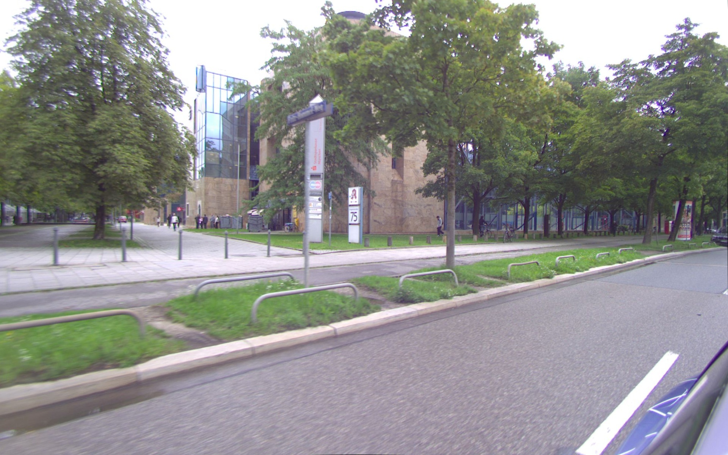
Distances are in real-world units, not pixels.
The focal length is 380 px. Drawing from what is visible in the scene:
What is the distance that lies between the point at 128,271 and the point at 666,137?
2722 centimetres

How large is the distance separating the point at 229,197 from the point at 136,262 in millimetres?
39347

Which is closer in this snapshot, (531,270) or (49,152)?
(531,270)

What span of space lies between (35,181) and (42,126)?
2.41m

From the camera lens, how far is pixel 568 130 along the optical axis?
30.4 meters

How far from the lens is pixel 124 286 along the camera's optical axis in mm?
7099

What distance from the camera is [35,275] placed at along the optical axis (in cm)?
768

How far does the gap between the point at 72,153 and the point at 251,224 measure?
21.3m

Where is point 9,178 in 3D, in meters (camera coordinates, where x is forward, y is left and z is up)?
(13.87, 12.87, 1.61)

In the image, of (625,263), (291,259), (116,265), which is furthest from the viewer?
(625,263)

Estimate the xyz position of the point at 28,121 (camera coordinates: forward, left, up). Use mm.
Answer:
(15182, 13325, 3935)

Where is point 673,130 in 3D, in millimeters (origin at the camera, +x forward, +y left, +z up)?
(22279, -18631, 5277)

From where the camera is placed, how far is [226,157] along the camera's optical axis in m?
47.7

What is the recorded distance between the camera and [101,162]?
57.6 ft

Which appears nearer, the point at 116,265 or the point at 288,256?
the point at 116,265

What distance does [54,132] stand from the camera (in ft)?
49.3

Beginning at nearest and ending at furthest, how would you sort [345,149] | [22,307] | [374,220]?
[22,307] → [345,149] → [374,220]

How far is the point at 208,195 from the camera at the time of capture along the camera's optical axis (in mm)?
46196

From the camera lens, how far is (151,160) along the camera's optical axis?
1692 cm

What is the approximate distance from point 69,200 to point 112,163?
9.85 ft

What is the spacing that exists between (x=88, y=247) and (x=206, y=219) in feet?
89.9

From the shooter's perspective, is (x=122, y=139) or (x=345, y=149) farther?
(x=345, y=149)

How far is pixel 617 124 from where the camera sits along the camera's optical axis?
75.3ft
